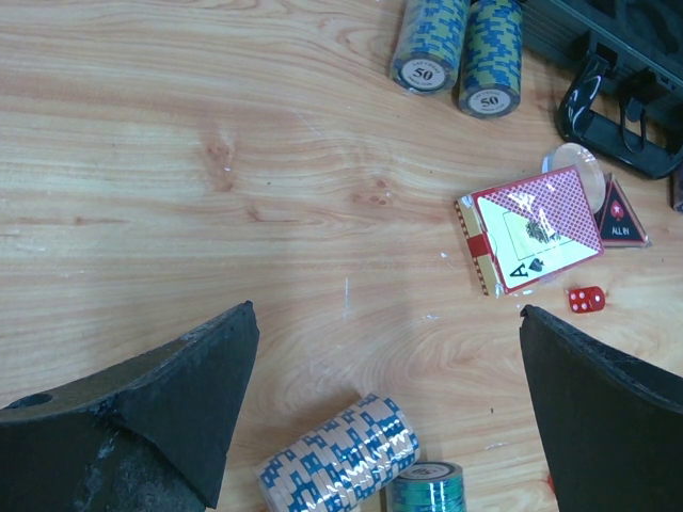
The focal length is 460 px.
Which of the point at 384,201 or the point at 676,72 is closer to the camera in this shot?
the point at 384,201

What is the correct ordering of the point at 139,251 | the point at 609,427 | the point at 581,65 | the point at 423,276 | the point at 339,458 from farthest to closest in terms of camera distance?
the point at 581,65 > the point at 423,276 > the point at 139,251 > the point at 339,458 > the point at 609,427

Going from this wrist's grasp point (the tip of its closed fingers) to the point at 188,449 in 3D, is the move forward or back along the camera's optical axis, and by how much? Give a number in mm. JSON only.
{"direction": "back", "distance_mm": 46}

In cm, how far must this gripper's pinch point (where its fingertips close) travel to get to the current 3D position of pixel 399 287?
12.1

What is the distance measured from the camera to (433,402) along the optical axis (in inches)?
10.28

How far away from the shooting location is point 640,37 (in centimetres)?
35.0

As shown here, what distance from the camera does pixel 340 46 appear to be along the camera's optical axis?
0.284m

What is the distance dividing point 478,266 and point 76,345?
0.708 feet

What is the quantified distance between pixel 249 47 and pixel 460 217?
158 millimetres

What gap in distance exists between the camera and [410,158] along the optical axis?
287 mm

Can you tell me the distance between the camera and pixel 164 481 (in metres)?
0.092

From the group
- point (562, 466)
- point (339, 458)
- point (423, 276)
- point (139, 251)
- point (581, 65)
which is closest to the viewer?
point (562, 466)

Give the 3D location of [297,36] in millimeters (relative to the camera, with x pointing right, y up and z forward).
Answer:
(-25, 128, 275)

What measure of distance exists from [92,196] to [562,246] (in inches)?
10.43

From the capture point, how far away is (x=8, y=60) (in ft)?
0.720

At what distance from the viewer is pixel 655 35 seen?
0.361 m

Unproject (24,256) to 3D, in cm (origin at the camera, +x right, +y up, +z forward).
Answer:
(-13.2, 0.0, 20.7)

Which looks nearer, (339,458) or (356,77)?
(339,458)

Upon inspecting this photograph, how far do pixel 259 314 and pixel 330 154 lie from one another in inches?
3.90

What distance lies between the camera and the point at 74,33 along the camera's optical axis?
0.759 ft

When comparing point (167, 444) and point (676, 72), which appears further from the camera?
point (676, 72)

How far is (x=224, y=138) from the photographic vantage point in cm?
24.7

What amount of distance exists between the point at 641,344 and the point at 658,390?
0.316 meters

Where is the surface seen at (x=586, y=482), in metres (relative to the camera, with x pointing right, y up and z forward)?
(0.053, -0.050, 0.094)

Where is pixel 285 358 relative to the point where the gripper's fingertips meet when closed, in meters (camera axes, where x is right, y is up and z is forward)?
(-0.043, -0.033, 0.088)

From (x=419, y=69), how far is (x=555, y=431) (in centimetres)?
22.7

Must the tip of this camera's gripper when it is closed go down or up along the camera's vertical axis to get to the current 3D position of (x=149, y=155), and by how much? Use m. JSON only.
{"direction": "up", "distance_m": 0.067}
